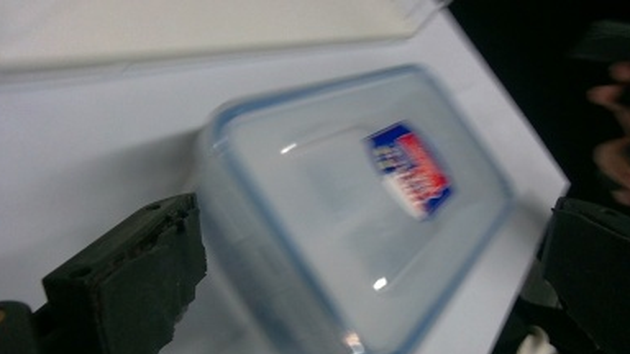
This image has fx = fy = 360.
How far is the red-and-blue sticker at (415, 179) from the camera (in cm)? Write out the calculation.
Actual span ≈ 5.0 cm
Edges: (384, 129), (434, 210)
Span in the image = √((434 − 384)² + (210 − 129)²) = 95 px
Depth = focal length × actual span / span in the image = 360 × 5.0 / 95 = 18.9 cm
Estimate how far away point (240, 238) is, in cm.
14.0
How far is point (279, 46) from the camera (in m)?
0.271
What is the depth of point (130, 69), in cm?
19.5
